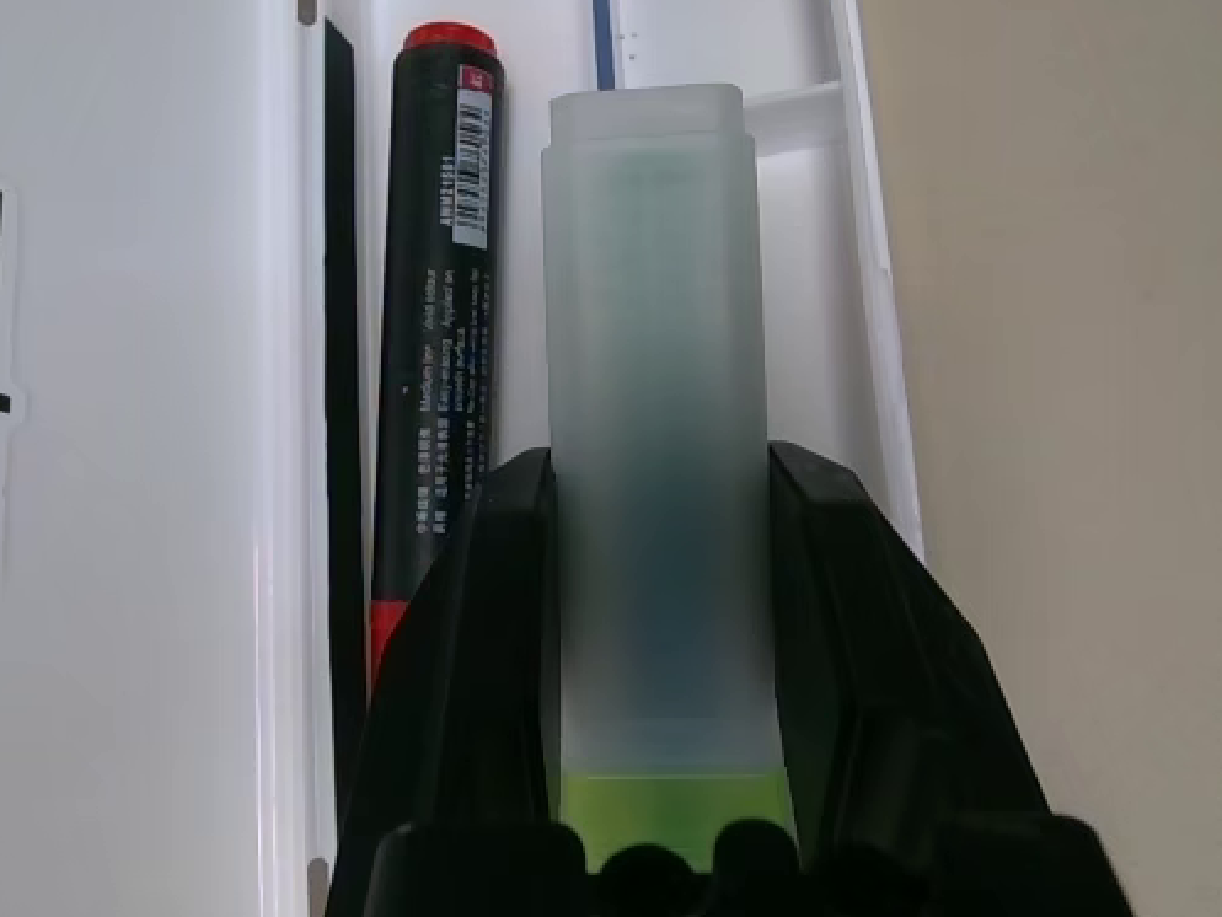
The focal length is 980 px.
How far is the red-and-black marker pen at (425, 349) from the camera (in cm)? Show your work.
Physical size: about 1.8 cm
Edges: (381, 348), (494, 353)
Size in pixels = sqrt((494 - 381)^2 + (353 - 348)^2) = 113 px
Depth = focal length * physical size / size in pixels = 980 * 1.8 / 113 = 15.6 cm
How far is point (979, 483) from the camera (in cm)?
14.0
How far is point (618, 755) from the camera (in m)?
0.104
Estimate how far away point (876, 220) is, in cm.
14.7
